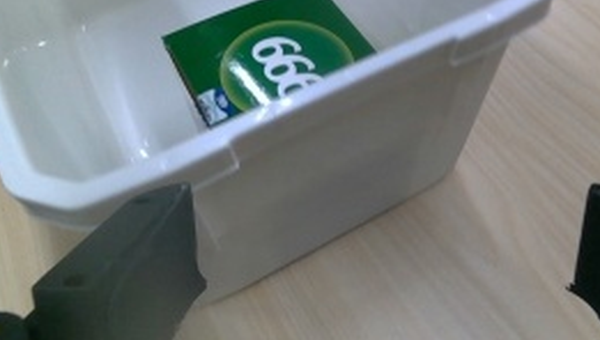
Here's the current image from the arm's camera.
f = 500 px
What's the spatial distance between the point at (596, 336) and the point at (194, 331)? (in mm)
181 mm
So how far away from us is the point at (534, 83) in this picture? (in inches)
11.2 in
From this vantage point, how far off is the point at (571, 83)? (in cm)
28.2 cm
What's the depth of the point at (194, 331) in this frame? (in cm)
23.1 cm
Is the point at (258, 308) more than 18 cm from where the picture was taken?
yep
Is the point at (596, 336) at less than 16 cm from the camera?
nope
